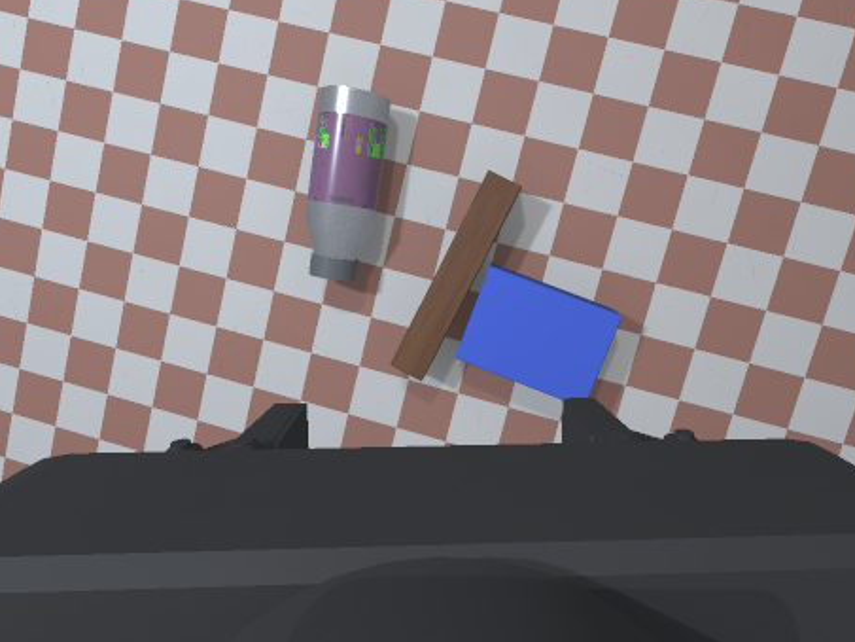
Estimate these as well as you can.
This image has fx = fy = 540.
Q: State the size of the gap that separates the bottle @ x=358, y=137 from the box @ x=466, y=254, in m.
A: 0.045 m
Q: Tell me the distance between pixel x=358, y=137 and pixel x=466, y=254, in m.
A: 0.094 m
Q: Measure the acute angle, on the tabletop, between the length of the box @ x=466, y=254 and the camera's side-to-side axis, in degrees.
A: 63 degrees
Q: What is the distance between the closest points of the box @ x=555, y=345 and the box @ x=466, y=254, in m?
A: 0.004 m
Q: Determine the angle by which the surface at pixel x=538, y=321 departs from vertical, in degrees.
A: 90 degrees
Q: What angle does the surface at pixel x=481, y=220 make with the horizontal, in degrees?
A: 0 degrees
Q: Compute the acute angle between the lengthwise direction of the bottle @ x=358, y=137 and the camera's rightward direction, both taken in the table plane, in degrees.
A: 81 degrees
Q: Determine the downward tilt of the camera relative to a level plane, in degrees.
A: 77 degrees
